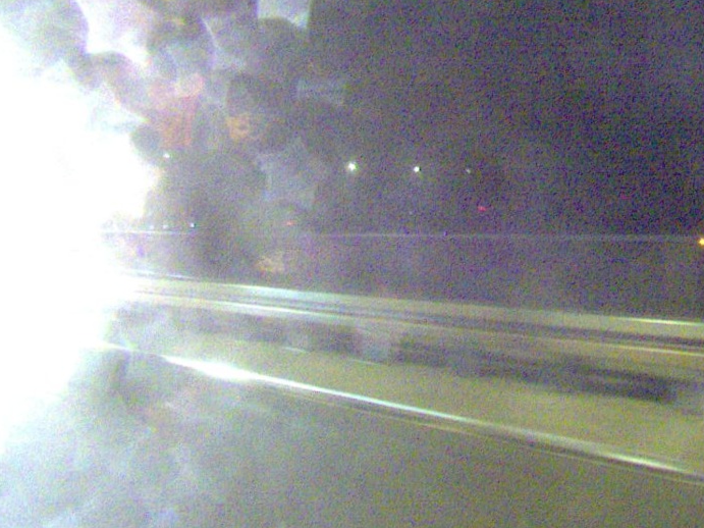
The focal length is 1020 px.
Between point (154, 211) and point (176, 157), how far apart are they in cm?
599

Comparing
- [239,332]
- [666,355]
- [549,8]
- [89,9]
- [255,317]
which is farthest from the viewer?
[239,332]

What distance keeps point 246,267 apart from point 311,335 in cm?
788

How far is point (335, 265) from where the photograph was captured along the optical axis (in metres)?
15.9

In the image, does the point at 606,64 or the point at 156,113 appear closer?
the point at 606,64

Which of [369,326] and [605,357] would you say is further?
[369,326]

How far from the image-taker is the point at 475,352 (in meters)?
8.70

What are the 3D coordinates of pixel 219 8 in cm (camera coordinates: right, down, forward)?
(-35, -67, 288)

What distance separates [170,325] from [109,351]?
138cm

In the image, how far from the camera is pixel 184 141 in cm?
8249

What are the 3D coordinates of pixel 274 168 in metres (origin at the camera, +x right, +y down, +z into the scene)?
(-5.79, -7.22, 82.30)

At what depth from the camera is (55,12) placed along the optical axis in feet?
10.5

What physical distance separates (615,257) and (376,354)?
286cm

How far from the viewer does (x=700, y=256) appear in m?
9.67

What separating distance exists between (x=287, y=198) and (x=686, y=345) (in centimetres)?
7512

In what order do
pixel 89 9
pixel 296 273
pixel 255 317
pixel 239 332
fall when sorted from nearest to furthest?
pixel 89 9, pixel 255 317, pixel 239 332, pixel 296 273

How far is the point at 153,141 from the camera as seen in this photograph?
82.1 metres

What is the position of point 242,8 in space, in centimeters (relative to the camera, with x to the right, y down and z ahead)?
(-30, -69, 294)

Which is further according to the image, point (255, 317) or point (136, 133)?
point (136, 133)

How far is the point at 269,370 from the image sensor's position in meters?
10.4

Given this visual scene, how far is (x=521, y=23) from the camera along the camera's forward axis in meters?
2.43

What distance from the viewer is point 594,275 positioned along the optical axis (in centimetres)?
1109

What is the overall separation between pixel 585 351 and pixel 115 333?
8.80 meters
